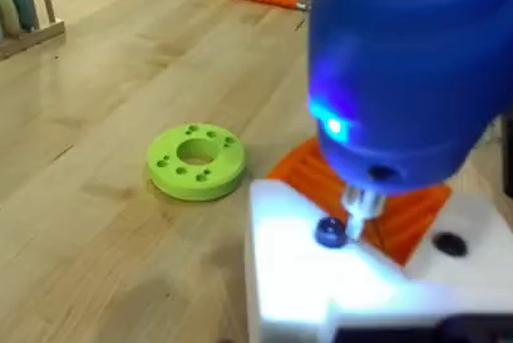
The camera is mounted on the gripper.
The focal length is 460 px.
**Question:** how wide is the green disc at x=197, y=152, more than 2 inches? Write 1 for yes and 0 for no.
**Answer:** 1

